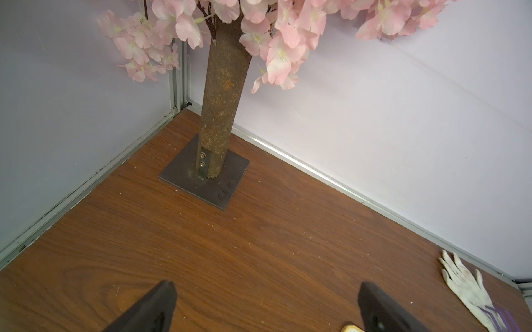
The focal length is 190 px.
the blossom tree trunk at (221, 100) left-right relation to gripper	left
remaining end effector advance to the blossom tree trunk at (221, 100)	8.4 inches
